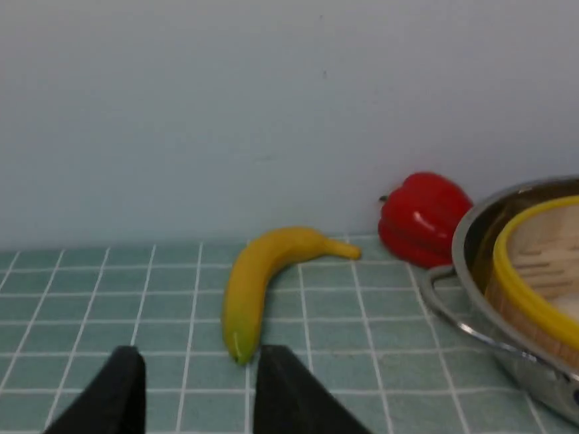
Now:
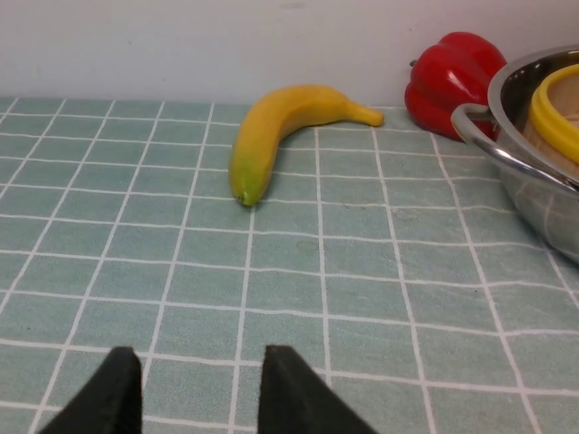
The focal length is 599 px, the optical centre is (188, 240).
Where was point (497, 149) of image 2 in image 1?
[460, 323]
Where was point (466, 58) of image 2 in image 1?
[431, 199]
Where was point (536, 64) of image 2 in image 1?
[494, 206]
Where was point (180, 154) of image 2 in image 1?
[174, 304]
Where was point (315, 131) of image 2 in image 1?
[299, 268]
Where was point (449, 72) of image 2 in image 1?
[415, 213]
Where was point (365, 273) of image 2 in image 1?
hidden
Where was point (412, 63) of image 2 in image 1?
[382, 199]
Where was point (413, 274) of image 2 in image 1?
[402, 430]
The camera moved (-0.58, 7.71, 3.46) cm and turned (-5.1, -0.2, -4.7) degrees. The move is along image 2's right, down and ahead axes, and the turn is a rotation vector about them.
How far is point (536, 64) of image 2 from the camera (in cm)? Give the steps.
In image 1: (494, 206)
Lens distortion: small
Without the rotation = (494, 206) rotated by (5.1, 0.2, 4.7) degrees = (503, 178)
Shift in y = 178 − 64 = 114 px
Pixels from centre = 178 − 240 = -62 px
Depth = (focal length × move down − pixels from centre × move ahead) / shift = (599 × 7.71 − (-62) × 3.46) / 114 = (4618.29 − (-214.52)) / 114 = 4832.81 / 114 = 42.4 cm
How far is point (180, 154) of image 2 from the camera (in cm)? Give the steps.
In image 1: (174, 304)
Lens distortion: small
Without the rotation = (174, 304) rotated by (5.1, 0.2, 4.7) degrees = (173, 249)
Shift in y = 249 − 154 = 95 px
Pixels from centre = 249 − 240 = 9 px
Depth = (focal length × move down − pixels from centre × move ahead) / shift = (599 × 7.71 − 9 × 3.46) / 95 = (4618.29 − 31.14) / 95 = 4587.15 / 95 = 48.3 cm
